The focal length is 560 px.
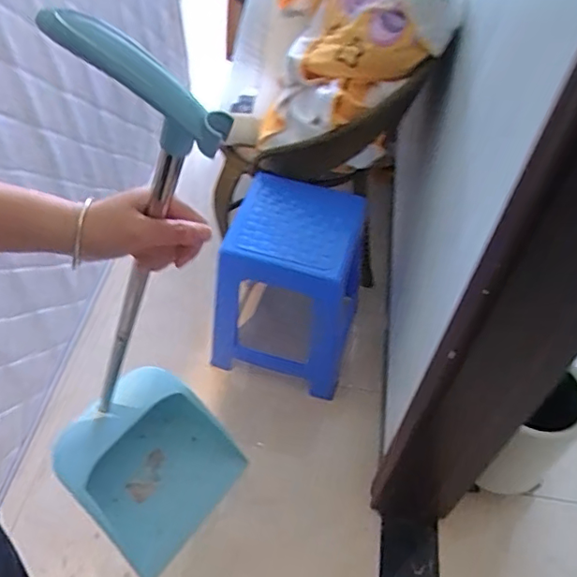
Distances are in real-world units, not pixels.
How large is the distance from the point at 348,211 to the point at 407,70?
0.372 meters

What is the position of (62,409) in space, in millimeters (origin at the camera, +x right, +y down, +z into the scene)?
(-635, 340, 1564)

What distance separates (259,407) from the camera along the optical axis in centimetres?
167.0

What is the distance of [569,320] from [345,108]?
711 mm

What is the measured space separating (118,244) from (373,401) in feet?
4.215

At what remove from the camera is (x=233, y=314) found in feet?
4.519

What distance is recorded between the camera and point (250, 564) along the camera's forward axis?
1250 mm

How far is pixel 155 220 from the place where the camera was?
1.491 ft

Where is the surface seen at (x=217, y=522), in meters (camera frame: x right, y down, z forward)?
(-0.165, 0.544, 1.297)

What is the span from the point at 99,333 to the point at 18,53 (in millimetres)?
804

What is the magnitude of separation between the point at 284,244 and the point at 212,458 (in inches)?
18.90

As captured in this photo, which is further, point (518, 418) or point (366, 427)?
point (366, 427)

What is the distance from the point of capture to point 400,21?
1.246 metres

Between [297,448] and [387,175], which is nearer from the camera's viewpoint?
[297,448]

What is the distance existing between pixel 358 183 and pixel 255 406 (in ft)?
2.440

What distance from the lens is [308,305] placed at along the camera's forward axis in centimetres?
145.4

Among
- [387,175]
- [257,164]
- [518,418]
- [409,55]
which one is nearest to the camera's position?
[518,418]

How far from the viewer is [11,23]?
1118mm

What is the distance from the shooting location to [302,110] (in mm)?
1310

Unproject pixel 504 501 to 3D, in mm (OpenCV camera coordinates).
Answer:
(540, 532, 1393)

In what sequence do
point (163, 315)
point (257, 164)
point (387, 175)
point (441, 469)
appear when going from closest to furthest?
1. point (441, 469)
2. point (257, 164)
3. point (163, 315)
4. point (387, 175)

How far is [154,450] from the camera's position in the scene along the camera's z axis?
1024 millimetres

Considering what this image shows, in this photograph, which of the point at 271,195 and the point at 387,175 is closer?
the point at 271,195
